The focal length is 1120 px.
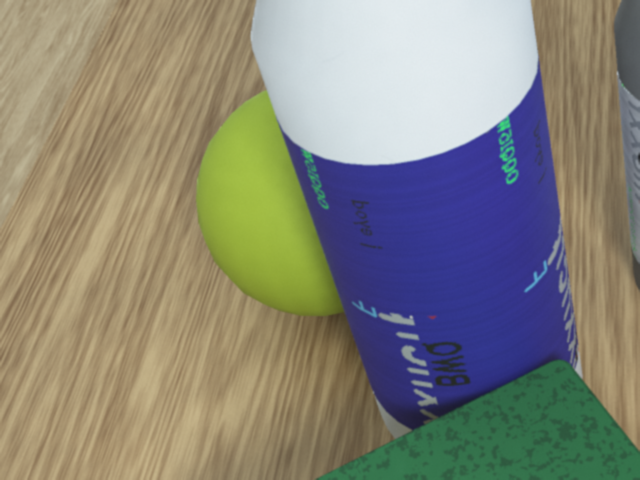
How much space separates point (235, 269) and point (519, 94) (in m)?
0.134

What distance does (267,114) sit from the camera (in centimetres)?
34.9

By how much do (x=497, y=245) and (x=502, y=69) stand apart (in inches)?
1.86

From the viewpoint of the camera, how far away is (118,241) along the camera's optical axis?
439mm

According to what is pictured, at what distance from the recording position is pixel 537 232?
0.275 meters

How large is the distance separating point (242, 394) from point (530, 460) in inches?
4.71

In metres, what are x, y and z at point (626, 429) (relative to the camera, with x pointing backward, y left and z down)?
(-0.323, -0.089, 0.055)

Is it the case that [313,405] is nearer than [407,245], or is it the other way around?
[407,245]

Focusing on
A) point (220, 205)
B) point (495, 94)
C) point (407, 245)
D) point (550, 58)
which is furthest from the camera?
point (550, 58)

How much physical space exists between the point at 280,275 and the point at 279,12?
4.80 inches

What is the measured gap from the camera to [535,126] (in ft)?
0.847

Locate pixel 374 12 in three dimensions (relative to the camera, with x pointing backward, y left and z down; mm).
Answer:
(-225, -11, -46)

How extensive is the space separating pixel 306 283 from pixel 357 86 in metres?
0.122

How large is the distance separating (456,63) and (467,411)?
0.103 m

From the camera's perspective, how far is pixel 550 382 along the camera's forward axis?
293 mm

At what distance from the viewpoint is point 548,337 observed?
30.0 cm

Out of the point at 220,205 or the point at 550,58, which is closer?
the point at 220,205

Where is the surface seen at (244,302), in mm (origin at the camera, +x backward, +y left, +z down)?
(-398, 27, 22)

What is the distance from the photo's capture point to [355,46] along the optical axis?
22.8 centimetres

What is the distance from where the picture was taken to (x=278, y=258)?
34.0cm

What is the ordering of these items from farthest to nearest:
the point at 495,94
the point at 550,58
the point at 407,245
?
the point at 550,58
the point at 407,245
the point at 495,94

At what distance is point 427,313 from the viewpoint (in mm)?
279

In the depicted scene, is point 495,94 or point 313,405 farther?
point 313,405
